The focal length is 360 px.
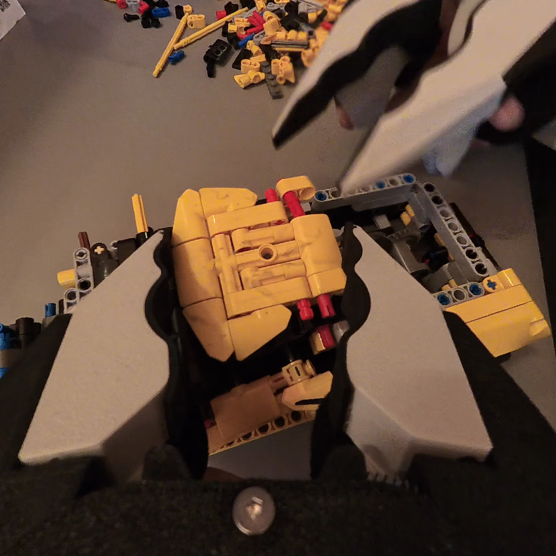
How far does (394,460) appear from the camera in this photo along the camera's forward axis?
0.068m

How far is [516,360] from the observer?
0.202 m

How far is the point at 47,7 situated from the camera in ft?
0.957

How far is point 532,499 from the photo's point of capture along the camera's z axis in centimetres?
5.8

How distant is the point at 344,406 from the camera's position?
7.5cm

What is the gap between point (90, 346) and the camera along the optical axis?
0.079 metres

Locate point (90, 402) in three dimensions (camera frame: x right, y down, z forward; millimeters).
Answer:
(-36, 24, 68)

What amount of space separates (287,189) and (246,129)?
0.133m

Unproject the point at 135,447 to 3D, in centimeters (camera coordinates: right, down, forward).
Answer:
(-2.7, 3.1, 6.6)

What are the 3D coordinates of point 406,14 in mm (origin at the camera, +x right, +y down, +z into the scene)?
(54, -114, 150)

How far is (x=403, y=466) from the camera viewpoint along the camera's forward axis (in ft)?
0.219

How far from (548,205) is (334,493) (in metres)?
0.266

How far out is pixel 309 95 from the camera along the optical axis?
148 mm

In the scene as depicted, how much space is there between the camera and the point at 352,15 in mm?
153
